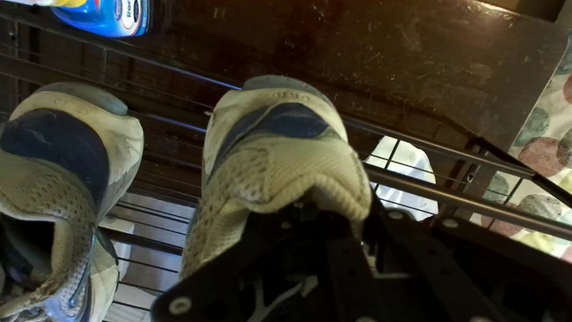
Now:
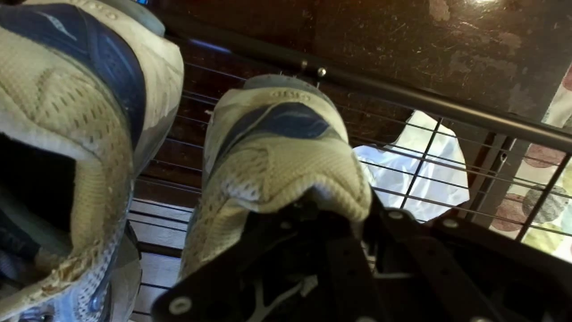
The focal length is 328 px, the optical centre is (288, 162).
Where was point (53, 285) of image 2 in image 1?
[37, 297]
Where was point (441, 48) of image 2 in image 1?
[414, 76]
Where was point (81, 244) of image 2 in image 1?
[56, 271]
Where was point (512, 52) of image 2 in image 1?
[483, 82]
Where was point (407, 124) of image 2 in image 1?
[378, 145]
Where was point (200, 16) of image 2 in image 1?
[194, 41]
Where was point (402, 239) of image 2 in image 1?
on the gripper
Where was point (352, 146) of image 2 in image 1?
hidden
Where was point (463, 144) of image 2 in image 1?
[434, 163]
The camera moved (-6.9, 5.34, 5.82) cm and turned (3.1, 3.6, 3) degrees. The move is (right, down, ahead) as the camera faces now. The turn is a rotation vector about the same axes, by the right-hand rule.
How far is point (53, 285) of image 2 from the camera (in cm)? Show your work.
Match in image 1: (37, 297)
Lens distortion: small
Without the rotation = (37, 297) rotated by (-3.1, -3.6, -3) degrees = (4, 341)
Shift in y = 341 − 285 = 56 px
Pixels from centre = 341 − 162 = 179 px
Depth = (focal length × move down − pixels from centre × move ahead) ÷ shift = (328 × 5.34 − 179 × 5.82) ÷ 56 = (1751.52 − 1041.78) ÷ 56 = 709.74 ÷ 56 = 12.7 cm
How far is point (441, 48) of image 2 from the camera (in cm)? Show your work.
Match in image 1: (414, 76)
Lens distortion: small
Without the rotation = (414, 76) rotated by (-3.1, -3.6, -3) degrees = (385, 91)
Shift in x = 385 − 441 = -56 px
Pixels from centre = 385 − 288 = 97 px
Depth = (focal length × move right − pixels from centre × move ahead) ÷ shift = (328 × (-6.9) − 97 × 5.82) ÷ (-56) = (-2263.2 − 564.54) ÷ (-56) = -2827.74 ÷ (-56) = 50.5 cm
